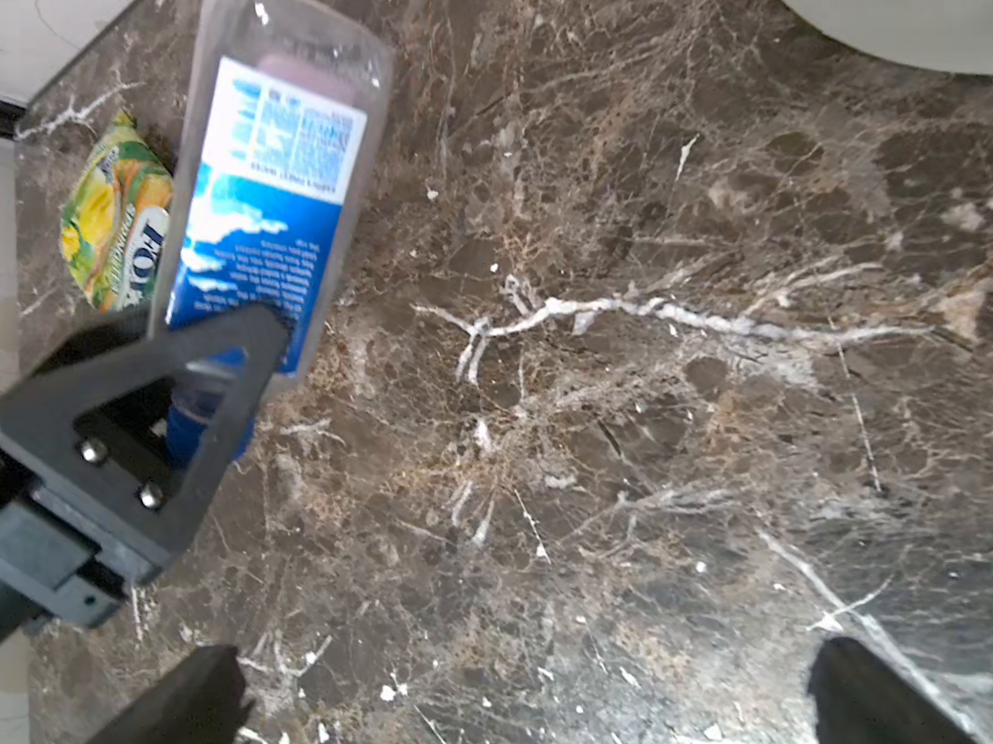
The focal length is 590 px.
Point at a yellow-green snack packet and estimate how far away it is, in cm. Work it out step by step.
Position in the image: (113, 220)
Edge pixels: (92, 303), (136, 131)
Size in the image = sqrt((136 - 92)^2 + (303 - 131)^2) = 178 px
Physical size ≈ 13.0 cm
Distance from the camera = focal length * physical size / size in the image = 590 * 13.0 / 178 = 43.1 cm
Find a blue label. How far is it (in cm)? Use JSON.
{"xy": [284, 139], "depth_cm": 17.8}
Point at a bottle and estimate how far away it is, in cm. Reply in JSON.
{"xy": [290, 84], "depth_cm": 17.3}
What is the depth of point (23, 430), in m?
0.164
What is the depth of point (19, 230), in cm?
62.1
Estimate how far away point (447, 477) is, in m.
0.304
